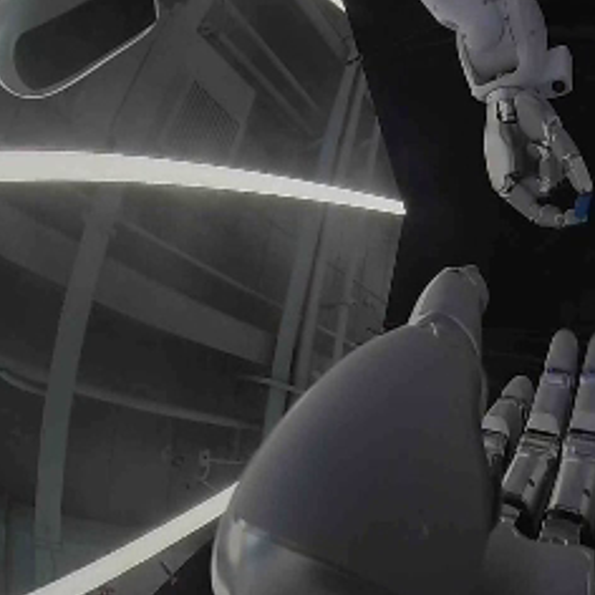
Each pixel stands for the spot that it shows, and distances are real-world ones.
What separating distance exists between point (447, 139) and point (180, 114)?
189.1cm

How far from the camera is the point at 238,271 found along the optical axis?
277.5 centimetres

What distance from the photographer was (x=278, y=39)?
9.758 feet

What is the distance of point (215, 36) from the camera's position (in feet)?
8.515

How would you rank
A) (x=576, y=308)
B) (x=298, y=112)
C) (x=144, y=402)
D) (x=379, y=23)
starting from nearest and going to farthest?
(x=576, y=308), (x=379, y=23), (x=144, y=402), (x=298, y=112)

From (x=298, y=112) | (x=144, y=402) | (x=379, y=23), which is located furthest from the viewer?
(x=298, y=112)

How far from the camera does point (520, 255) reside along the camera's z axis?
1231 mm

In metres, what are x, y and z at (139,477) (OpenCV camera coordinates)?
(-1.234, 1.027, 2.386)

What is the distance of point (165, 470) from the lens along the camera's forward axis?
250.1 centimetres

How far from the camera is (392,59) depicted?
4.996 feet

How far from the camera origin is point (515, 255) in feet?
4.076

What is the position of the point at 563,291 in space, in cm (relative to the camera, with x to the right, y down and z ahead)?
(102.1, -2.8, 104.2)

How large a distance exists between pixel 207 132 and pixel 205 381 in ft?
4.918

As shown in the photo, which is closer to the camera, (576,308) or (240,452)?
(576,308)

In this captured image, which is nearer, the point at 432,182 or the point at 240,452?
the point at 432,182

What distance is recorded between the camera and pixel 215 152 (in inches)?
102.45

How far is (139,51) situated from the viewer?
2.212 m

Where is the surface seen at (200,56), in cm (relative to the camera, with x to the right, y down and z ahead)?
(-84.1, -147.0, 248.1)

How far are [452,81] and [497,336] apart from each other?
0.949 metres

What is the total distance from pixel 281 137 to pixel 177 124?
3.111ft

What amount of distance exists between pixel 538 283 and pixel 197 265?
2.225 m

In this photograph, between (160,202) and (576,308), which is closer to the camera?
(576,308)

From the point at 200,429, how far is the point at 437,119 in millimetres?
2404
